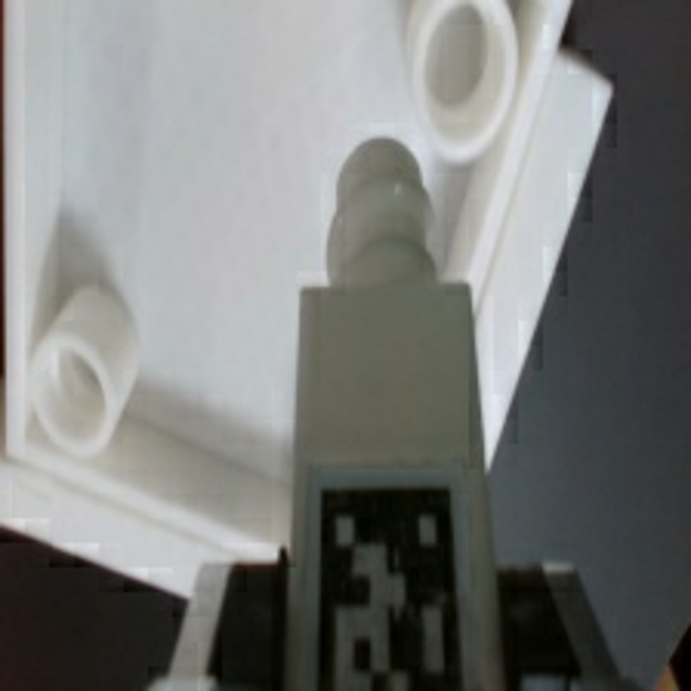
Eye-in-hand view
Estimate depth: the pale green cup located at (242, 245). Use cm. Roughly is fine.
I can't answer that: there isn't a pale green cup in the photo.

